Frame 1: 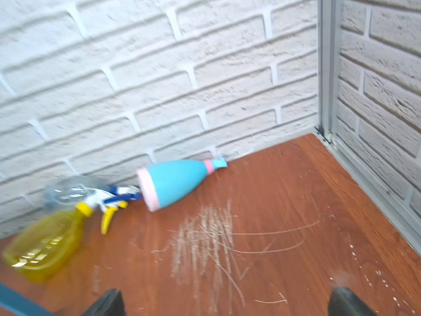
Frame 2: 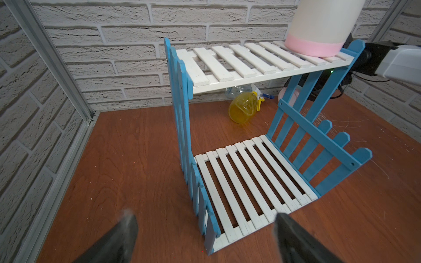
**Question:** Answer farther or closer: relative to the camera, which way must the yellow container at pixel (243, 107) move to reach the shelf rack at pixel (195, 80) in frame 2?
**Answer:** Closer

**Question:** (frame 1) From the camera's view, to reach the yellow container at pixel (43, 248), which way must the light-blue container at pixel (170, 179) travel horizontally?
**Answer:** Left

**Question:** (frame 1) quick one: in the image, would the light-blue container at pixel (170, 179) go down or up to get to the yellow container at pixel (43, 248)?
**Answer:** Down

